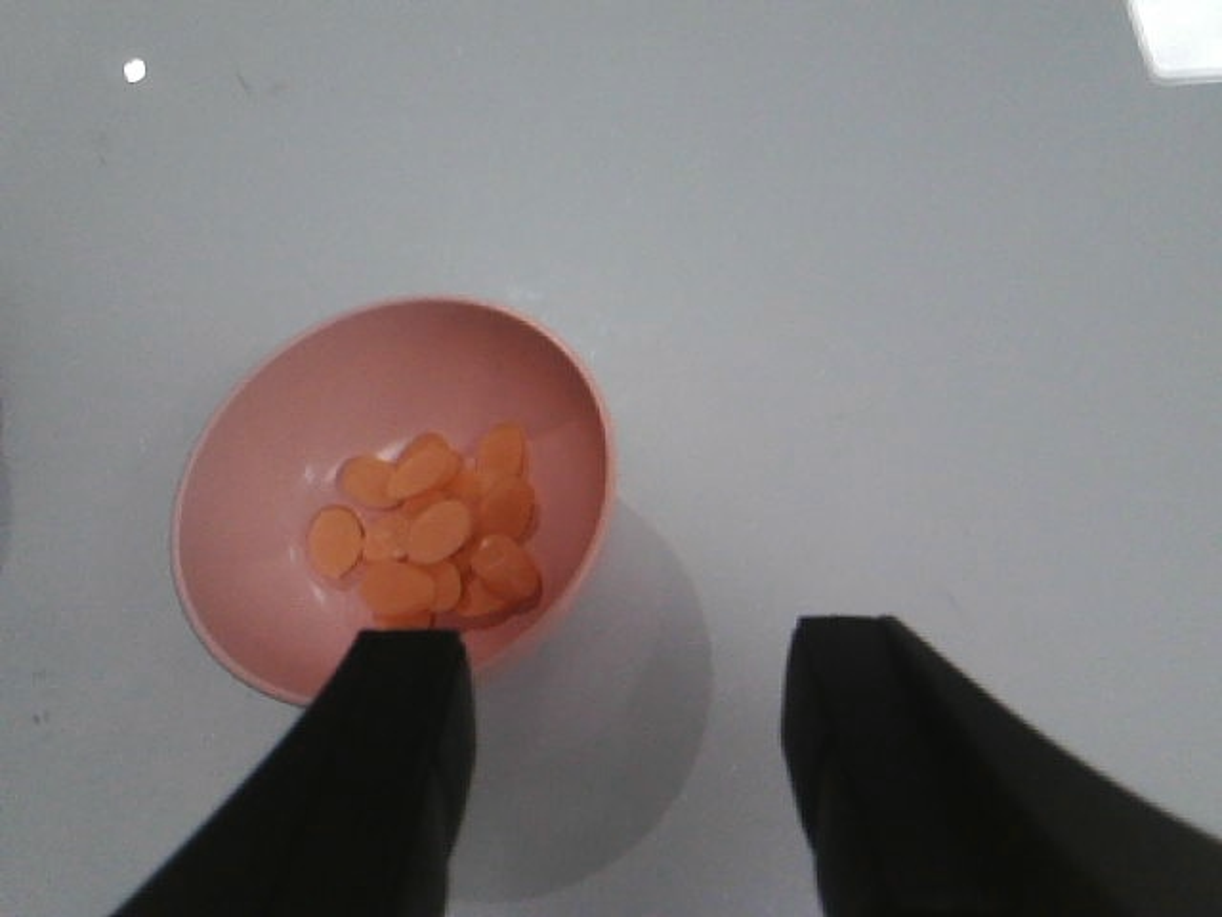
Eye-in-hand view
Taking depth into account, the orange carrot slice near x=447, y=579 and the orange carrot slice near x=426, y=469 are 1.6 inches apart.
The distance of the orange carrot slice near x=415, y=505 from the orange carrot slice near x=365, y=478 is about 1.0 inches.
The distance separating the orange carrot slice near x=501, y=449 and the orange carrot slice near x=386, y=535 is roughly 1.9 inches.
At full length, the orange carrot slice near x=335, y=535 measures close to 1.0 inches.
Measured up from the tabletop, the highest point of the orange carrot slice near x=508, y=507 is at 0.7 inches.
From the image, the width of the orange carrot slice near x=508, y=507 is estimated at 0.7 inches.
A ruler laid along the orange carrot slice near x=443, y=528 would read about 1.0 inches.
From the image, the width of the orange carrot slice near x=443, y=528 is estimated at 0.7 inches.
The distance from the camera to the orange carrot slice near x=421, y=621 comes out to 11.9 inches.
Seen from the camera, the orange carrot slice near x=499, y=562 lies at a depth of 12.0 inches.
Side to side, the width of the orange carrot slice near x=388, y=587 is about 0.7 inches.
